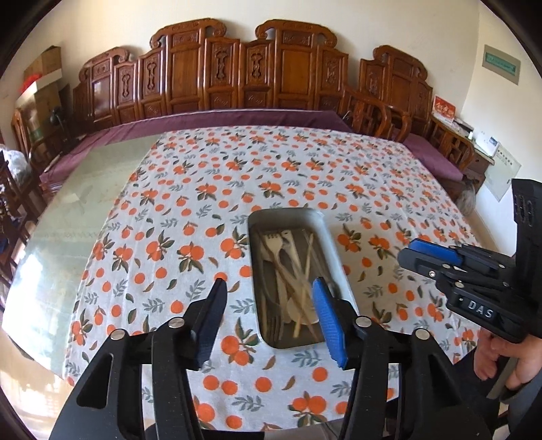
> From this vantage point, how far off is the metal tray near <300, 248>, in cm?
34.6
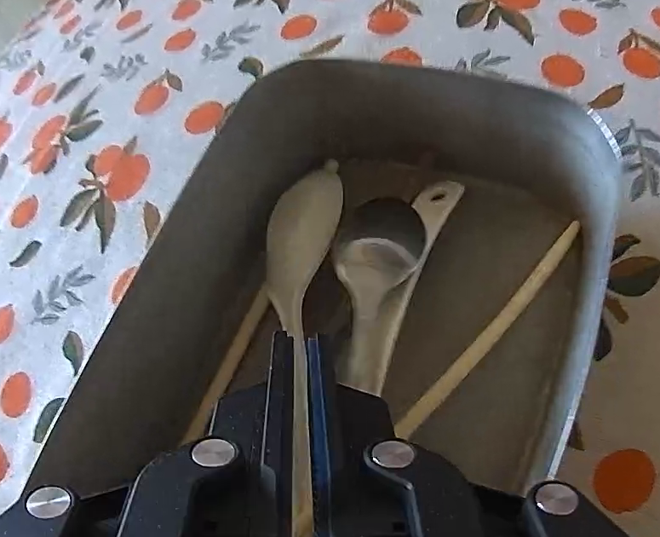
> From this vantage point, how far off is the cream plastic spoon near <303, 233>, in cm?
17.9
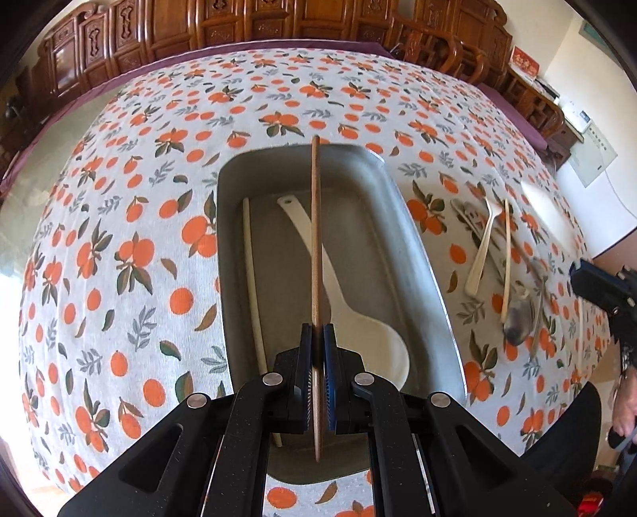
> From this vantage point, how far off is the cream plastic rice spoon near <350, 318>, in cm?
15.9
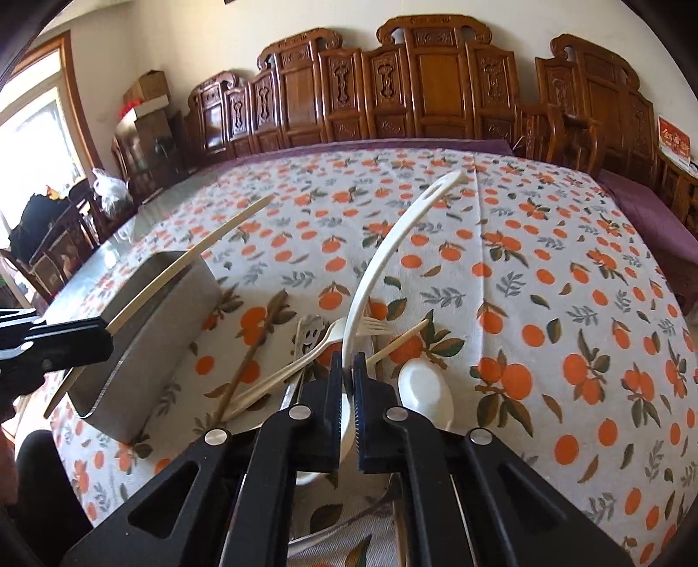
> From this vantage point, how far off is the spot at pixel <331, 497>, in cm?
12.3
